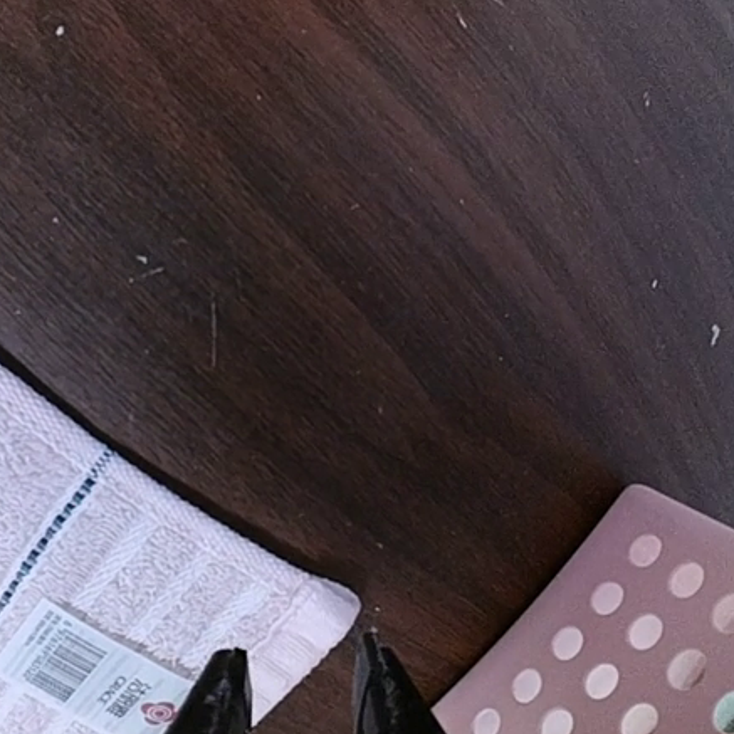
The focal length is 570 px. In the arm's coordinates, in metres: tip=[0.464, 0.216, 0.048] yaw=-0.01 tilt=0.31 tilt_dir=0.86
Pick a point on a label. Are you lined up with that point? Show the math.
Label: at (88, 677)
Spot straight below the gripper: (275, 582)
Gap right in the picture ~ -0.049 m
Gap up in the picture ~ -0.026 m
Picture right, in the arm's axes = (cos(yaw), sin(yaw)) = (cos(-0.01), sin(-0.01)) = (1.000, -0.010)
Picture up, in the arm's axes = (-sin(yaw), cos(yaw)) = (0.010, 1.000)
Move = gap right * picture right + gap up * picture up = -0.049 * (1.000, -0.010) + (-0.026) * (0.010, 1.000) = (-0.049, -0.026) m
New position = tip + move = (0.464, 0.216) + (-0.049, -0.026) = (0.415, 0.190) m
Length of the move = sqrt((-0.049)**2 + (-0.026)**2) = 0.055 m
Lined up (within 0.02 m)? 0.055 >= 0.02, so no
